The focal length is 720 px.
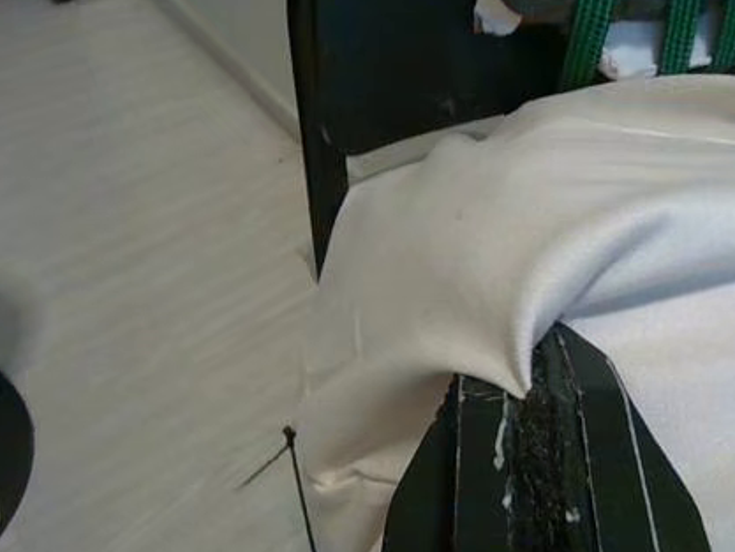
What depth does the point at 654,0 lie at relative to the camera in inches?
11.34

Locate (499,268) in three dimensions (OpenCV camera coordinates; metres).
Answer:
(0.019, -0.001, 0.100)

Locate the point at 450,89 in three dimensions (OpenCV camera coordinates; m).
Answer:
(0.038, -0.086, 0.326)

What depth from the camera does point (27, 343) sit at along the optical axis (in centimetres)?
91.5

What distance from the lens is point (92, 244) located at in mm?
993

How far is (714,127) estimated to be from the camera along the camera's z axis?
0.561ft

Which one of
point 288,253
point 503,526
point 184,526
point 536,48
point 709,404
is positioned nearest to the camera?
point 503,526

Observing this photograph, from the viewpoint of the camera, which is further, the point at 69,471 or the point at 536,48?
the point at 69,471

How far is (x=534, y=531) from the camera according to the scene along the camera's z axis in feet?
0.232

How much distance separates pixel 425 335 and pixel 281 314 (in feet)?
2.798

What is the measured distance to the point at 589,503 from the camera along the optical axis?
7.1 cm

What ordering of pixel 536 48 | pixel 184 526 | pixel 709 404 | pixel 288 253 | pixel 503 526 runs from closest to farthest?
pixel 503 526, pixel 709 404, pixel 536 48, pixel 184 526, pixel 288 253

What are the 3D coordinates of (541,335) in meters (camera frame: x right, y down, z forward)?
(0.023, 0.008, 0.093)

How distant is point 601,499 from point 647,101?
0.140m

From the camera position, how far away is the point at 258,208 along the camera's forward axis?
1.036 meters

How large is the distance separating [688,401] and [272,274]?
0.893 m

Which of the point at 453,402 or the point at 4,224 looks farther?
the point at 4,224

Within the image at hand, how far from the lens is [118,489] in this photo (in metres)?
0.826

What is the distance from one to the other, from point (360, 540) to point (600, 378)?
0.057 metres

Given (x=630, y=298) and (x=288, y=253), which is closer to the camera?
(x=630, y=298)

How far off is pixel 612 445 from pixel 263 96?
111.1cm

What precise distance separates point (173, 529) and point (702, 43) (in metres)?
0.721

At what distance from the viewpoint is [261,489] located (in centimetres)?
83.3
